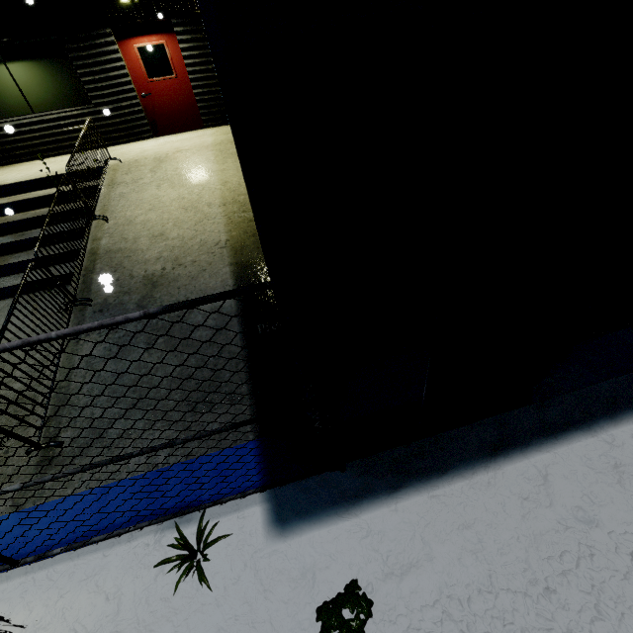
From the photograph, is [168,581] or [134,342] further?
[134,342]

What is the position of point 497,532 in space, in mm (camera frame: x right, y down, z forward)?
(1359, 1627, 2383)

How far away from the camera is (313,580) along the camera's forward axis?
7.59 ft

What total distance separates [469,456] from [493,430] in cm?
37

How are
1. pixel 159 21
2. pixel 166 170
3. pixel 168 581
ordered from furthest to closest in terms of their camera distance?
pixel 159 21
pixel 166 170
pixel 168 581

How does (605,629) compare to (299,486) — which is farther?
(299,486)

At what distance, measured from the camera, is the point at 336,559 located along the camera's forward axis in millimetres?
2381

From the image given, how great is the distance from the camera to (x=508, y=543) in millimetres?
2328

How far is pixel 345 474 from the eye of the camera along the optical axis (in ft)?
9.36

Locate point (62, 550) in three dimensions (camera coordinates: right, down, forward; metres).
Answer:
(-2.08, 1.92, 2.60)

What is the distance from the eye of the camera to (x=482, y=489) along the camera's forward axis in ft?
8.59

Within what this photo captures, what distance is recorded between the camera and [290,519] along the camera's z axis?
263 cm

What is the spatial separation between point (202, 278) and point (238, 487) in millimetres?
3172

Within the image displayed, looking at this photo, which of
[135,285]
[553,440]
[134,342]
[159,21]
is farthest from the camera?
[159,21]

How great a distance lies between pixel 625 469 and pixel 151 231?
22.4ft

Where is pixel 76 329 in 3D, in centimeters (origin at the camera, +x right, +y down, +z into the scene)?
(-108, 6, 143)

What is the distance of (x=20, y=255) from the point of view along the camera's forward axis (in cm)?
645

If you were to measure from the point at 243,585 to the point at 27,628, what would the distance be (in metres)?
1.59

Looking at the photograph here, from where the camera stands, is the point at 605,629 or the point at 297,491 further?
the point at 297,491

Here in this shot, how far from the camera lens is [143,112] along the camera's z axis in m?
9.02

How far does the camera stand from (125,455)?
6.77 feet

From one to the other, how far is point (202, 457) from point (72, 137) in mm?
10446

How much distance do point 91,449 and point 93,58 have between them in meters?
9.92
